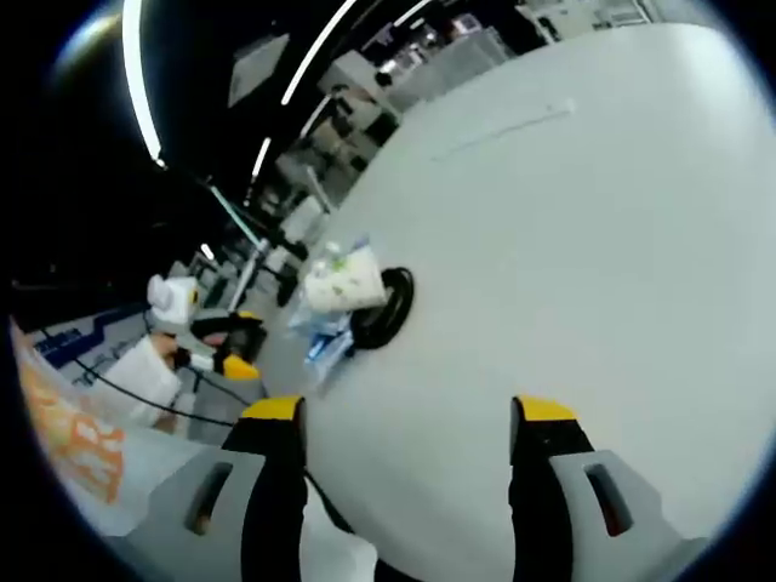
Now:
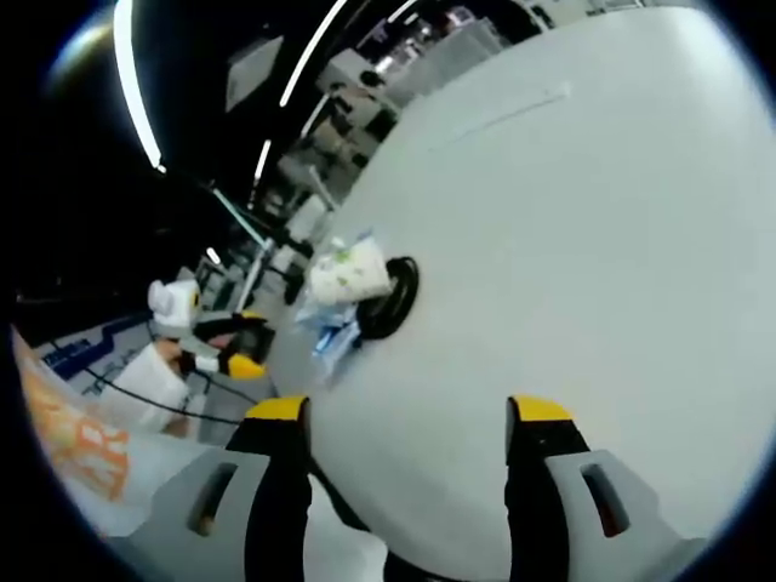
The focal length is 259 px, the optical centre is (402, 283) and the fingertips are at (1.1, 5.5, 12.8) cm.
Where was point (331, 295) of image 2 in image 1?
[326, 303]
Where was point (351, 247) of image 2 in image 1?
[346, 256]
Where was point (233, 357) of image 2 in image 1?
[228, 357]
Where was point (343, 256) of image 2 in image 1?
[339, 264]
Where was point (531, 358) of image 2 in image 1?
[528, 369]
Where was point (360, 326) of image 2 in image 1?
[354, 336]
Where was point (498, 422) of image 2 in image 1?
[496, 428]
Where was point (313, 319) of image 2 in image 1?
[306, 326]
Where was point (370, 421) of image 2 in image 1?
[363, 430]
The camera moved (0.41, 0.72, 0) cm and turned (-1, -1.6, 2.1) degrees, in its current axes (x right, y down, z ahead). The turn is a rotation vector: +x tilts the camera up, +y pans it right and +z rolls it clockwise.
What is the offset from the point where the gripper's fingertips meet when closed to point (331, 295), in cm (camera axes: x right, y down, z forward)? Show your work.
Same point in image 1: (326, 303)
Lens distortion: small
Without the rotation = (326, 303) rotated by (1, 1.6, -2.1) degrees = (335, 301)
Disparity in y = 301 − 295 = 6 px, too small to triangulate
Estimated depth ≈ 28.1 cm
Right of the camera ≈ -7.9 cm
Down from the camera ≈ 1.3 cm
From the fingertips = (right, down, depth) − fingertips = (-7.9, 1.3, 28.1) − (1.1, 5.5, 12.8) = (-9.0, -4.2, 15.3) cm
Between the fingers? no
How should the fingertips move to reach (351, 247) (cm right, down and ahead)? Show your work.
Same point in image 1: (346, 256)
Lens distortion: small
Without the rotation = (346, 256) rotated by (1, 1.6, -2.1) degrees = (352, 254)
Disparity in y = 254 − 247 = 7 px, too small to triangulate
Estimated depth ≈ 29.3 cm
Right of the camera ≈ -5.9 cm
Down from the camera ≈ -4.2 cm
From the fingertips = (right, down, depth) − fingertips = (-5.9, -4.2, 29.3) − (1.1, 5.5, 12.8) = (-7.0, -9.7, 16.5) cm
Between the fingers? no
